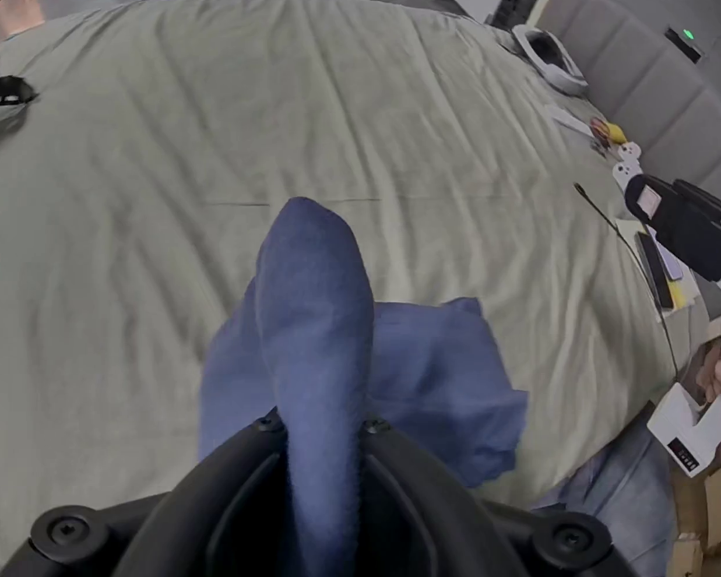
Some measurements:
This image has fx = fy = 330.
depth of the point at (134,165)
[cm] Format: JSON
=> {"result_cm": 29.2}
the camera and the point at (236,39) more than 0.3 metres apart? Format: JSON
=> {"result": true}
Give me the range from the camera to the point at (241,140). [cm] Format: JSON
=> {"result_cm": 34.5}
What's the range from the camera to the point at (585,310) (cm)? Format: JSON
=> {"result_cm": 38.8}
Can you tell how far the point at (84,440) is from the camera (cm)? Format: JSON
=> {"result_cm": 18.2}
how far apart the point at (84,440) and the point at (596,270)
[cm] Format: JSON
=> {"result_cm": 64.5}
